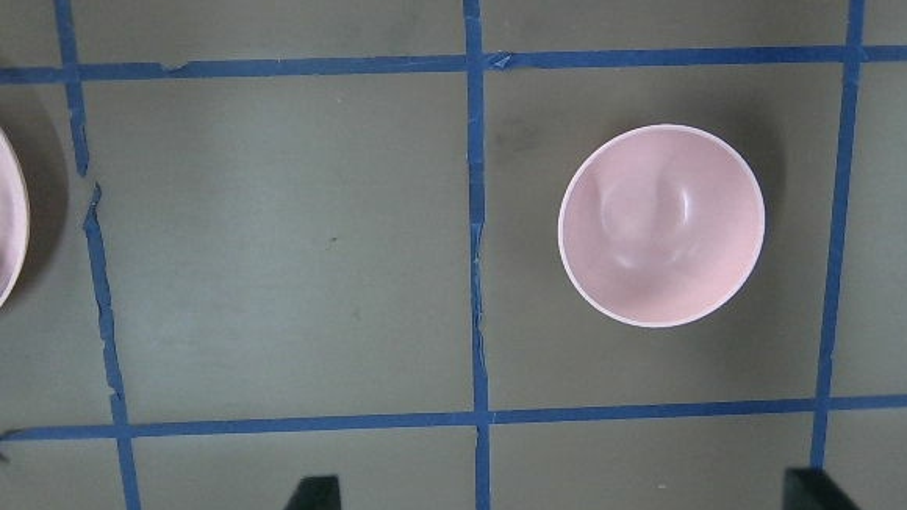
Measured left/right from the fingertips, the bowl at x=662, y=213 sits 8.6cm to the right.
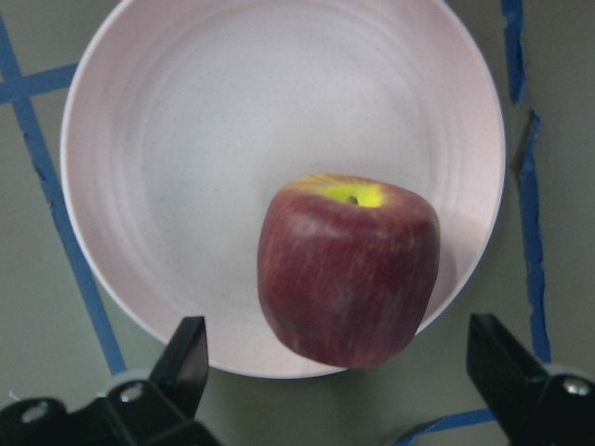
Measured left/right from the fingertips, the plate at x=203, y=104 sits 6.1cm to the left.
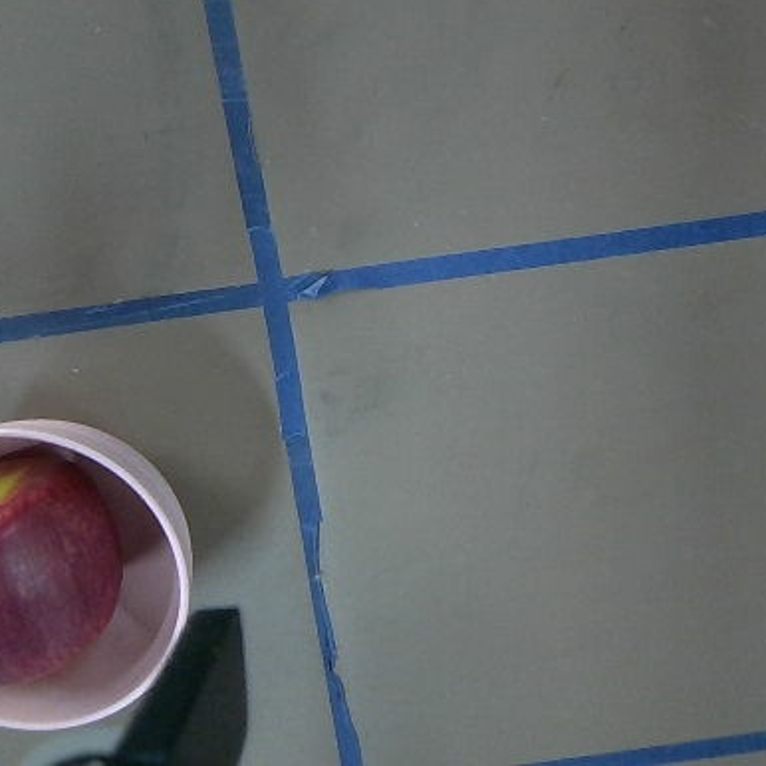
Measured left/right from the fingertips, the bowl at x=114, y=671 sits 14.3cm to the left.
